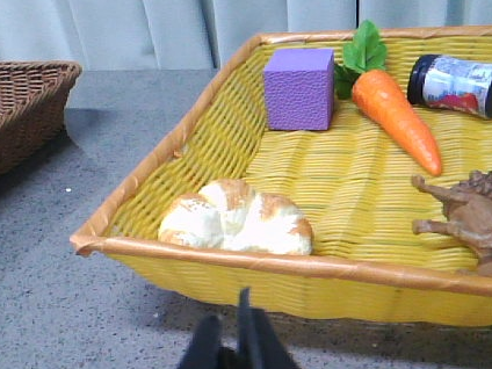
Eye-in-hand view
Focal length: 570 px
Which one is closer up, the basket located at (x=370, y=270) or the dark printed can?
basket

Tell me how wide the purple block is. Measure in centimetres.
6.2

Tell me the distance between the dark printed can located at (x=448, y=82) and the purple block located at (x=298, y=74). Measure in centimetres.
13.6

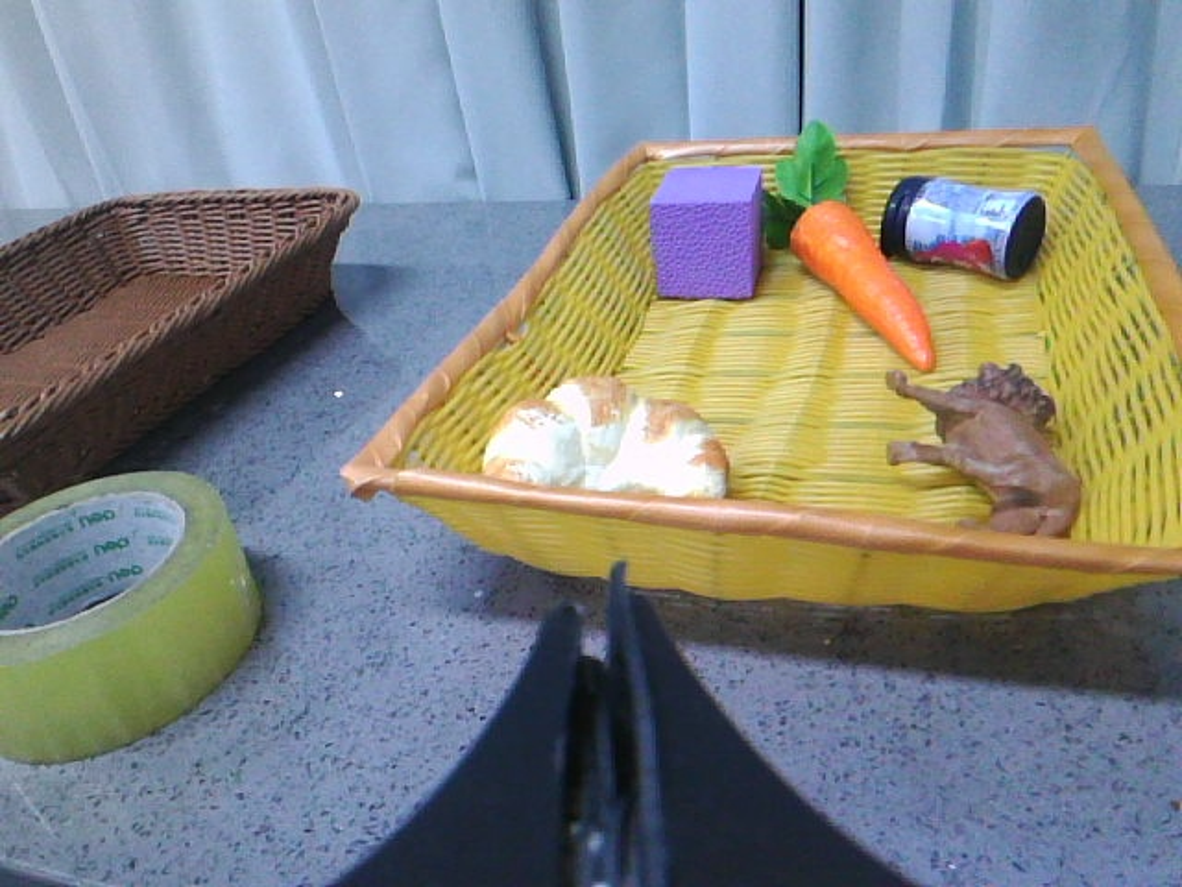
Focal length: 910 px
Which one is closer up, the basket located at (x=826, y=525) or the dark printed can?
basket

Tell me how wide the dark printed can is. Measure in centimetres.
4.5

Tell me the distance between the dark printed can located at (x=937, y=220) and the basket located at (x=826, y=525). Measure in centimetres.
31.5

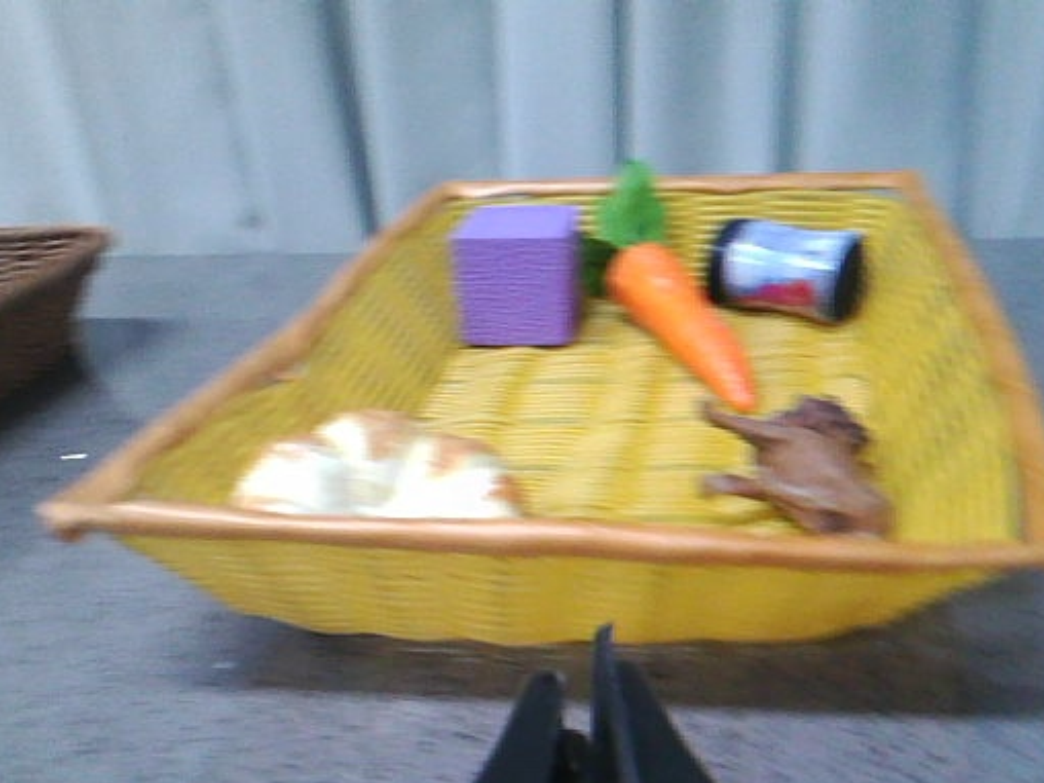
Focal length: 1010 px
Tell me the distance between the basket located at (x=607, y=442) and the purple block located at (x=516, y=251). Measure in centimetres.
12.4

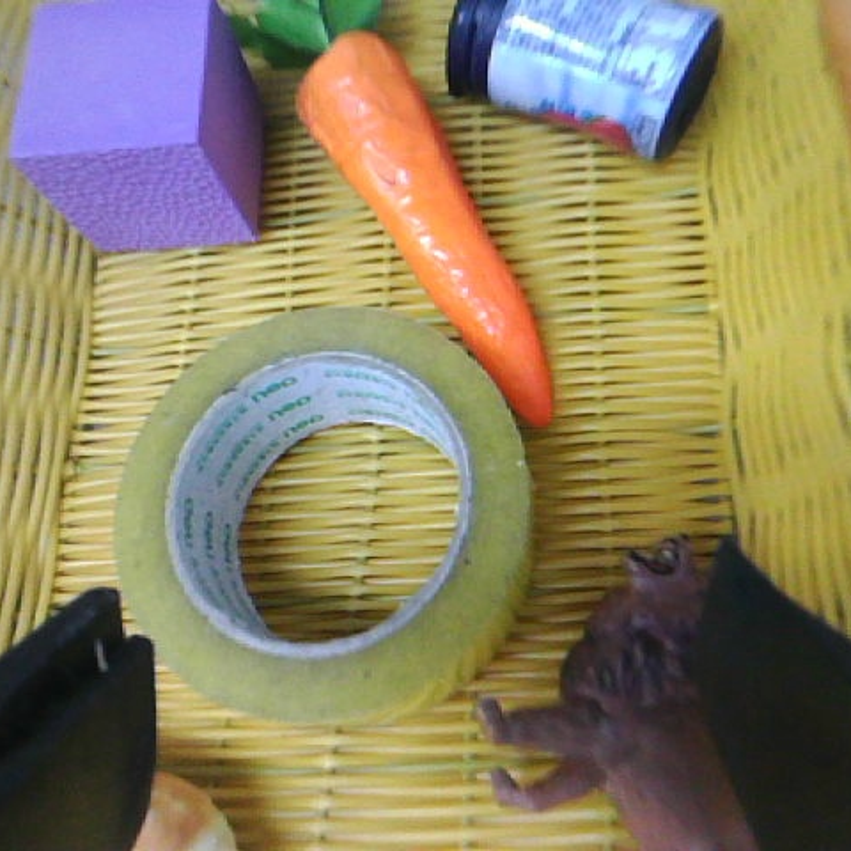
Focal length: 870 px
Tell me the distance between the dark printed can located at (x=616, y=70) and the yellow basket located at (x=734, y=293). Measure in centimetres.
7.8

